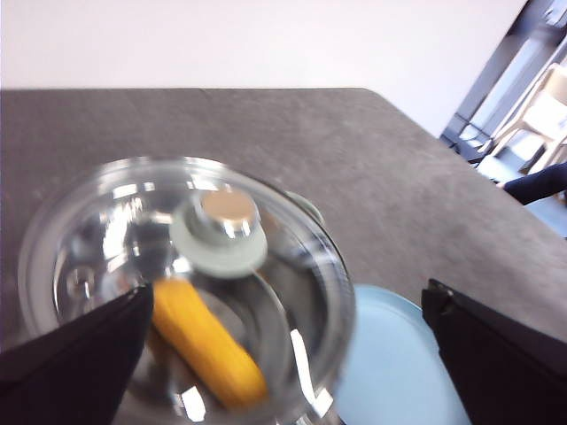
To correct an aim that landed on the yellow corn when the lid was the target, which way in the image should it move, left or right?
left
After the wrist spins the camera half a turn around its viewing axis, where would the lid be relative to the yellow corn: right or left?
right
